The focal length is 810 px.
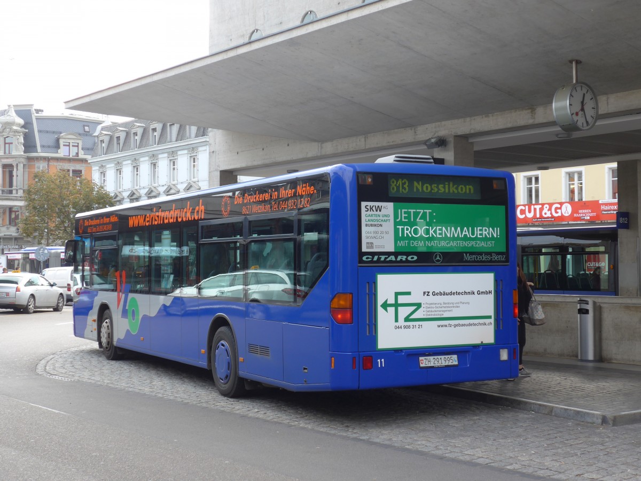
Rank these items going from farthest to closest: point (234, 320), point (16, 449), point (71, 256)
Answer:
1. point (71, 256)
2. point (234, 320)
3. point (16, 449)

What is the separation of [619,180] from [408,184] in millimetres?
16593

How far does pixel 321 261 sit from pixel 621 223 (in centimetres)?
1668

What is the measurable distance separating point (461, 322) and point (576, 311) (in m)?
5.55

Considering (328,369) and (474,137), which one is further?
(474,137)

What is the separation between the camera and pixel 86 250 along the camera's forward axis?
16.7 meters

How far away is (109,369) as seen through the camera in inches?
553

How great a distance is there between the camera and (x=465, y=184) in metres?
9.45

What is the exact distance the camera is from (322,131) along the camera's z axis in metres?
17.1

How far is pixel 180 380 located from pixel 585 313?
22.1 ft

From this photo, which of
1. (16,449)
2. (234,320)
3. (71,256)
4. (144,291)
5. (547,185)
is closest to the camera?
(16,449)

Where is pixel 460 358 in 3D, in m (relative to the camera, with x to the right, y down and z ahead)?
(1.59, 1.34, 9.22)

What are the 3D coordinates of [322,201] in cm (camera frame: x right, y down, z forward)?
(3, -43, 885)

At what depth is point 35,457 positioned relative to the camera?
7102 millimetres

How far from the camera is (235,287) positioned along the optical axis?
10.6 metres

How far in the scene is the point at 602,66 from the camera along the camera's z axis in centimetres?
1162

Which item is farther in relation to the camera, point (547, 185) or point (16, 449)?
point (547, 185)

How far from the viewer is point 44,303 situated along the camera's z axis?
1258 inches

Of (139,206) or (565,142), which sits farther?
(565,142)

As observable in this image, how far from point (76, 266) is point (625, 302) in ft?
35.9

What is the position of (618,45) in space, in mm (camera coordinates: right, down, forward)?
(4013, -2619, 10961)

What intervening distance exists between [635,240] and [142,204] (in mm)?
15076

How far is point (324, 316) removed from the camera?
28.5ft
